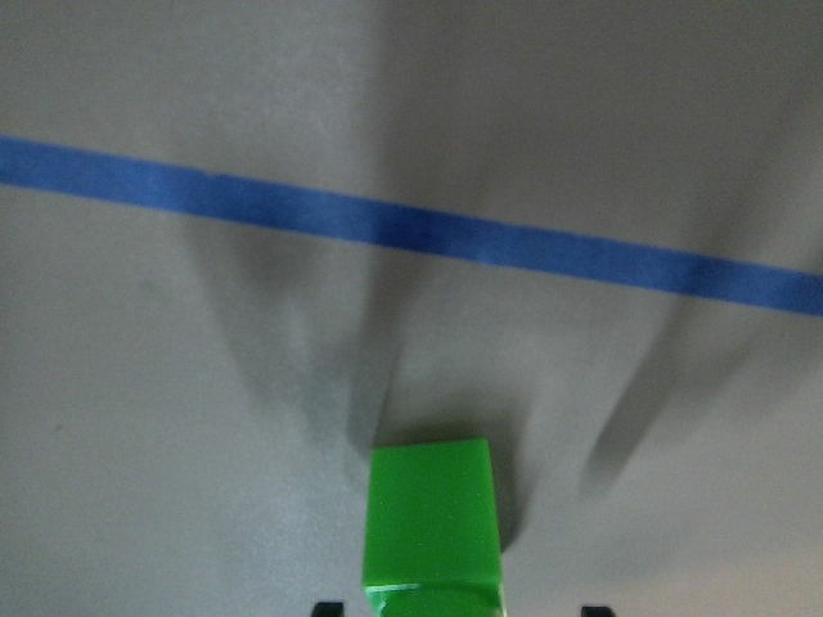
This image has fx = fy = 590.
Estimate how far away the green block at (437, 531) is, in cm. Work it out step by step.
Actual size ≈ 3.0 cm
Endpoints: (367, 537), (497, 527)
Apparent size = √((497 − 367)² + (537 − 527)²) = 130 px
Distance from the camera = focal length × actual size ÷ apparent size = 590 × 3.0 ÷ 130 = 13.6 cm
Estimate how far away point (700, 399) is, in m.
0.144
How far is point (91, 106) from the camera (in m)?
0.100
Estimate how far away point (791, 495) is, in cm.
16.9
